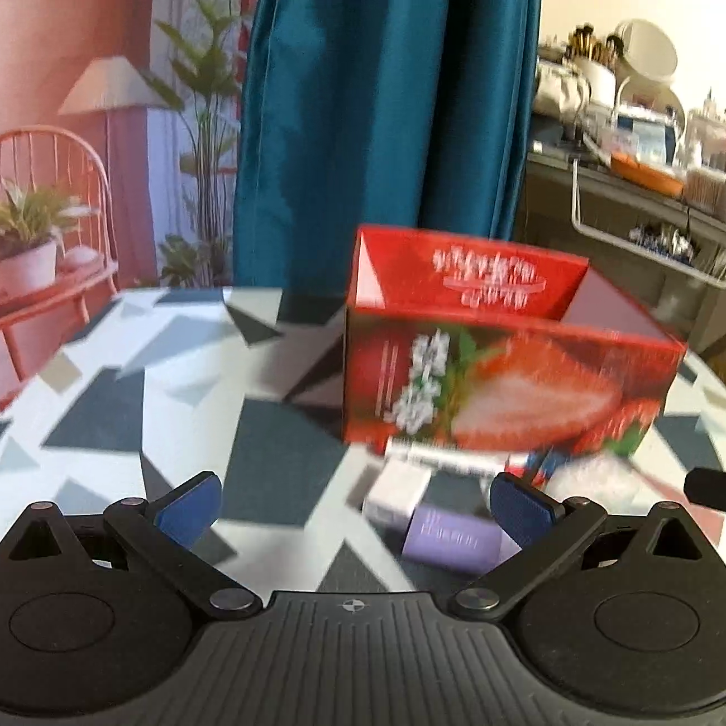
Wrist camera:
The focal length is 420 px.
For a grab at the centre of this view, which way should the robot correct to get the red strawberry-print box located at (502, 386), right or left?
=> right
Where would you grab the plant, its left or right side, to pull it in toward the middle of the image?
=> right
